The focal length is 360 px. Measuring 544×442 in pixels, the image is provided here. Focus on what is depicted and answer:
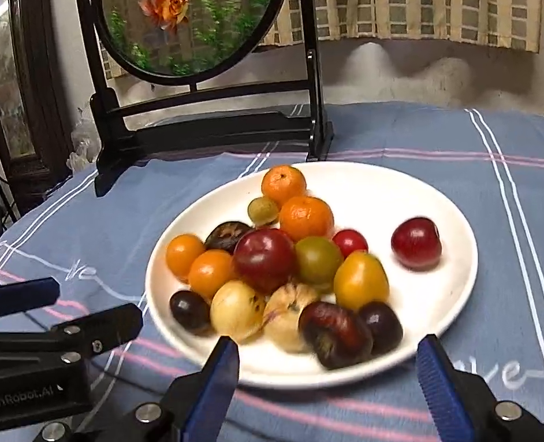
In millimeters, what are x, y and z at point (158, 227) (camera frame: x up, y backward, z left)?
(-5, -369, 122)

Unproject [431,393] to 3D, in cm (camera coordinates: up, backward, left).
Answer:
(-5.3, -9.1, -4.8)

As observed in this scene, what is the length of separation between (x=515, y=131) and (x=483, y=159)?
0.406ft

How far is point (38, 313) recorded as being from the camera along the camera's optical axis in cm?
29.8

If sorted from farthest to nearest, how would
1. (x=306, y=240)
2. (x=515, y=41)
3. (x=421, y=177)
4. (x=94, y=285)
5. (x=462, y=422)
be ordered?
1. (x=515, y=41)
2. (x=421, y=177)
3. (x=94, y=285)
4. (x=306, y=240)
5. (x=462, y=422)

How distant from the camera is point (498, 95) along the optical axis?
2.776 ft

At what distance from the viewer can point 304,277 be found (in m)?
0.236

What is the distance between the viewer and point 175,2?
0.400 meters

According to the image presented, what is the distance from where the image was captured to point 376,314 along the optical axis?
187 mm

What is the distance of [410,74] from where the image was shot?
93.1cm

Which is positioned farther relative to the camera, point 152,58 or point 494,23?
point 494,23

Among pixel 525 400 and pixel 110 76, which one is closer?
pixel 525 400

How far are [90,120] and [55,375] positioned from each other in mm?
1642

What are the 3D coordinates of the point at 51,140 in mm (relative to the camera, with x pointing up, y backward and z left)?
(371, -1330, 992)

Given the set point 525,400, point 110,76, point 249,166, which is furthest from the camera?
point 110,76

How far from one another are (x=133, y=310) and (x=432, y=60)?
1028 mm

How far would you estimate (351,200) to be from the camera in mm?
337

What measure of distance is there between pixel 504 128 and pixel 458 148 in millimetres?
111

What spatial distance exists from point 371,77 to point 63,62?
1346 mm

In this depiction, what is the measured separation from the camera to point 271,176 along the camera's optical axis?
1.132 feet

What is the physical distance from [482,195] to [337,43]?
0.828 meters

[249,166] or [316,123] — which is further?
[249,166]

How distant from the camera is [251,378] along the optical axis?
172mm
